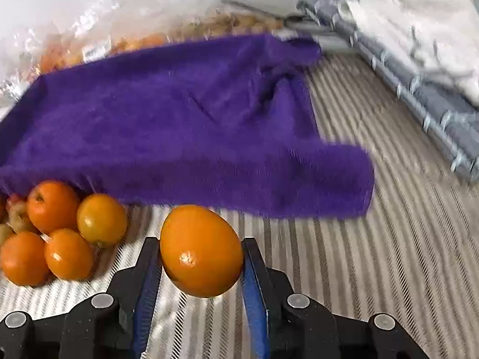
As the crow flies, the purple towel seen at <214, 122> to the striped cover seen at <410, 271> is 0.191 m.
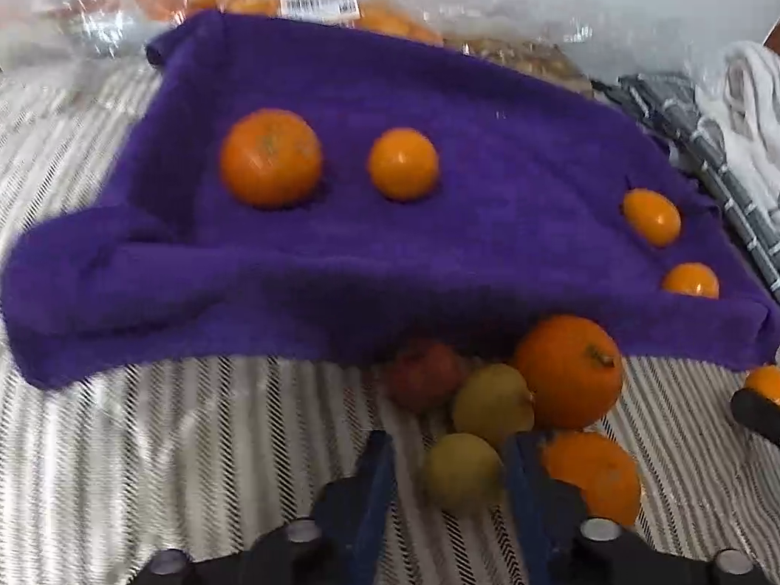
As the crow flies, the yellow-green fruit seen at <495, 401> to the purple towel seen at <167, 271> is 0.100 m.
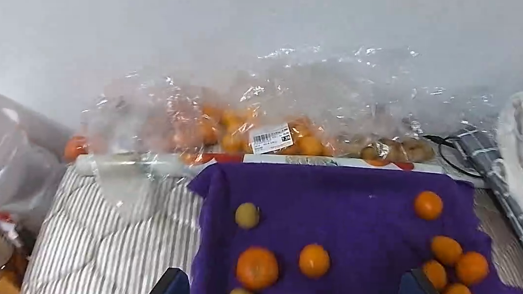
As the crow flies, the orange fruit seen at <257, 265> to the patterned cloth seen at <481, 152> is 0.393 m.
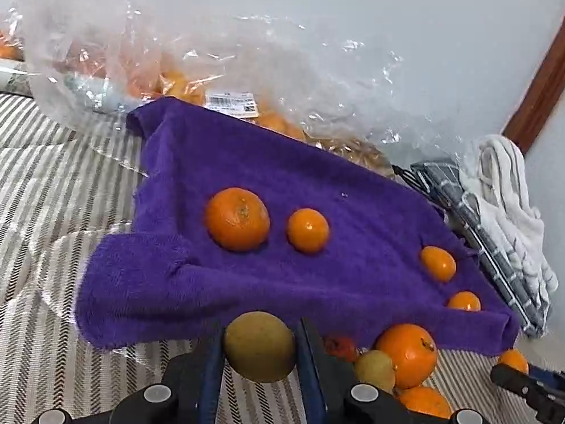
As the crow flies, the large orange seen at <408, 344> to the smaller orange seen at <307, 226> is 0.106 m.
